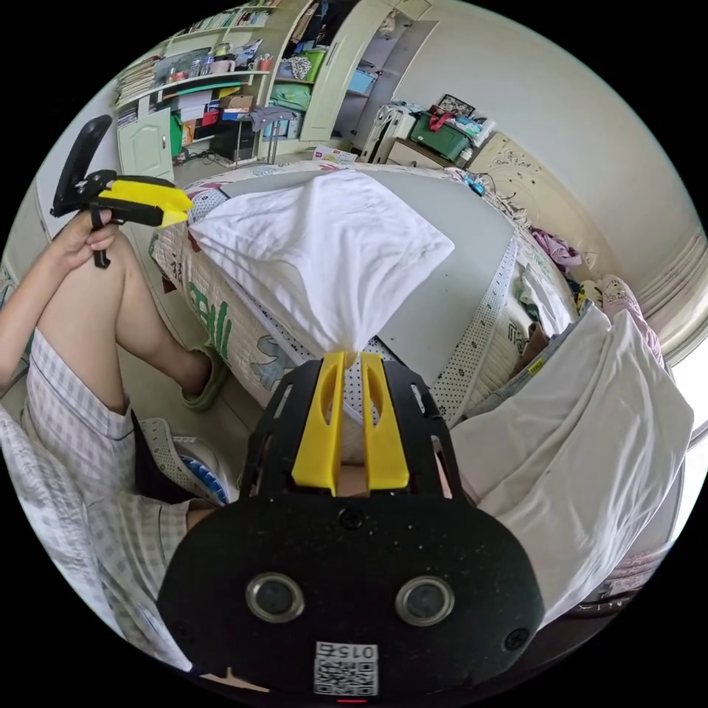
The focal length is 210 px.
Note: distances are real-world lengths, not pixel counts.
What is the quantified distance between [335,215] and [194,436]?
784 mm

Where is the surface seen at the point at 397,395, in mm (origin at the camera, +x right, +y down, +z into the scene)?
(18, 16, 88)

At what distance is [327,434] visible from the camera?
0.236 ft

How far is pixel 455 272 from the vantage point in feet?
1.158

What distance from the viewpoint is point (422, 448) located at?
6.7 centimetres

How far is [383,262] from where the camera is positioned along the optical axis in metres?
0.255

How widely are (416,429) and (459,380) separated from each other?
8.40 inches

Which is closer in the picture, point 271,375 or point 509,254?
point 271,375

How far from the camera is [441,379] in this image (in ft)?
0.793

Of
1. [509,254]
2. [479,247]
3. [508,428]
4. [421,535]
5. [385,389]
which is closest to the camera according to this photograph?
[421,535]

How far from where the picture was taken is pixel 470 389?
25.9cm

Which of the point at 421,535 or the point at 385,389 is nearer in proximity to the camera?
the point at 421,535

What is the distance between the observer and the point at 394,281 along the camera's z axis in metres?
0.250

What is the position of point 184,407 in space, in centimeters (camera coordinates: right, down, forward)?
(-61.8, 17.9, 59.1)

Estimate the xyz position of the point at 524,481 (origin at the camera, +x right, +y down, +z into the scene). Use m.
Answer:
(0.176, 0.128, 0.149)

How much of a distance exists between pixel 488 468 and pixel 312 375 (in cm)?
21.4

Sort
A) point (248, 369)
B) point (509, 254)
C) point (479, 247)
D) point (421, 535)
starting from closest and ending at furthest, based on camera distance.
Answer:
point (421, 535)
point (248, 369)
point (479, 247)
point (509, 254)

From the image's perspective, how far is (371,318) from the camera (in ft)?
0.719

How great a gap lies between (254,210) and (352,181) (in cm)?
22.4

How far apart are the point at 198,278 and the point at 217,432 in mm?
562

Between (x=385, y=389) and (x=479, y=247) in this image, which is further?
(x=479, y=247)

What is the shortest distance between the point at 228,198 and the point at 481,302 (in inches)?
19.41

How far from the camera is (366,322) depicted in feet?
0.705
